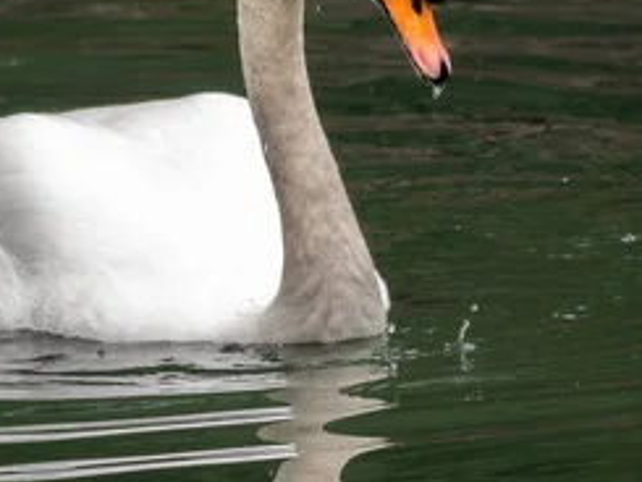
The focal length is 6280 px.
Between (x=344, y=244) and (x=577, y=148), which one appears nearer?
(x=344, y=244)

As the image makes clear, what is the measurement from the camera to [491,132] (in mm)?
20788

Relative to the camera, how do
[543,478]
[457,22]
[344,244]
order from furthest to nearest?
[457,22], [344,244], [543,478]

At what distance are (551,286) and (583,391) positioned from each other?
2310 mm

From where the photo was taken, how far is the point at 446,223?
737 inches

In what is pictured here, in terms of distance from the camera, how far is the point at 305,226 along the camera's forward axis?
53.5ft

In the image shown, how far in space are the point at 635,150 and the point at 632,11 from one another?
12.3ft

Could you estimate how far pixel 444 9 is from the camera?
79.8 ft

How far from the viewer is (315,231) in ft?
53.4

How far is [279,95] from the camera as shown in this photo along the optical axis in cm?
1652

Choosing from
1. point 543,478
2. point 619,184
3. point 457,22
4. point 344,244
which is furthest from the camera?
point 457,22

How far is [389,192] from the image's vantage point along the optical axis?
19.6 m

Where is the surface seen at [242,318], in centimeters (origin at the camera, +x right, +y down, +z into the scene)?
(-21, 20, 1640)

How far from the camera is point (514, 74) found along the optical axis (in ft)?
72.8

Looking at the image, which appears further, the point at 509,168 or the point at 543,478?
the point at 509,168

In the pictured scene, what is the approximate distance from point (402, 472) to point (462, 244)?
4.56m

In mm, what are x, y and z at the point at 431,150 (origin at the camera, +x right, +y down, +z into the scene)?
(360, -296, 20552)

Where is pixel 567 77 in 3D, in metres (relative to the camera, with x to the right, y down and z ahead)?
(0.86, -0.57, 21.99)

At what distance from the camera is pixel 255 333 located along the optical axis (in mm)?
16295

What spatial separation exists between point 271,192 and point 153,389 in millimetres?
2318

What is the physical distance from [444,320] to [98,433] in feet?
7.58

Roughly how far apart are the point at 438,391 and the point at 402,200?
440 centimetres

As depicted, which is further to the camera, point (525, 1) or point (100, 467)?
point (525, 1)
